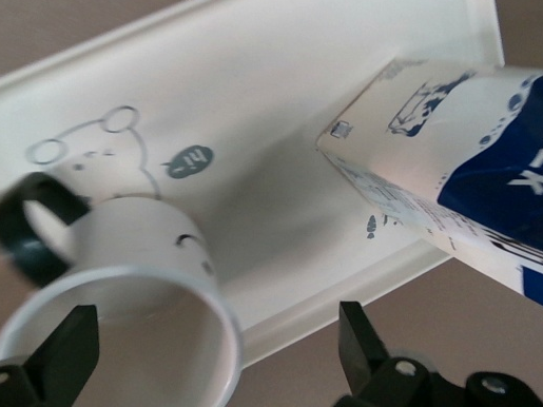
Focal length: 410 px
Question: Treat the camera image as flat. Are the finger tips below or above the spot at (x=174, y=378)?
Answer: above

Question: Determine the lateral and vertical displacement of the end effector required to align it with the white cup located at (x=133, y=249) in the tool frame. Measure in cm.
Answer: left by 3.6 centimeters, up by 2.5 centimeters

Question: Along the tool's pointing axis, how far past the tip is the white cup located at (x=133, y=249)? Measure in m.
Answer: 0.006 meters

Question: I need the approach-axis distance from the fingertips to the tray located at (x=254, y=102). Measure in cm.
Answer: 7.6 centimeters

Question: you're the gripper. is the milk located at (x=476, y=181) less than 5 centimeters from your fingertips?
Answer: no

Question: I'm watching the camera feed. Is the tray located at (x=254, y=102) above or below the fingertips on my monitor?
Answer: above

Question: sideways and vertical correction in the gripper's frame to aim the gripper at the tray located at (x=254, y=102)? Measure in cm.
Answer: right by 1.5 centimeters, up by 8.8 centimeters

